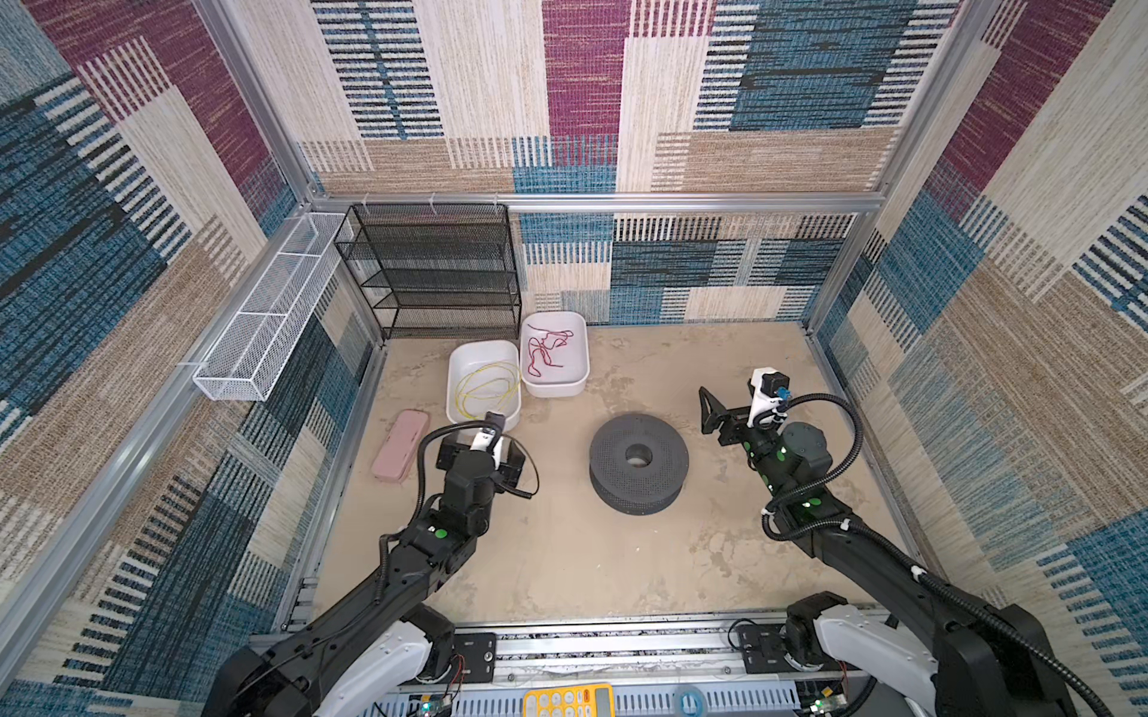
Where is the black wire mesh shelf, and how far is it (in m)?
(426, 270), 1.122 m
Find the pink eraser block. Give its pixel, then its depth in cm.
(406, 432), 99.7 cm
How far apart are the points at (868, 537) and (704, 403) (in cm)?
30.2
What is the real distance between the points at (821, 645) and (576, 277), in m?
0.89
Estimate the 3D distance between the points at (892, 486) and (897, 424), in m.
0.14
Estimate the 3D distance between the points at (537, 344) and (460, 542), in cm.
64.2
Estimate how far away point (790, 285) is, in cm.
120.6
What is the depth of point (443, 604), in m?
0.80
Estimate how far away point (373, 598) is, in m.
0.50
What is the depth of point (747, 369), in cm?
115.0
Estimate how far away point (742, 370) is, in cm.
115.0
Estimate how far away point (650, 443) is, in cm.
93.5
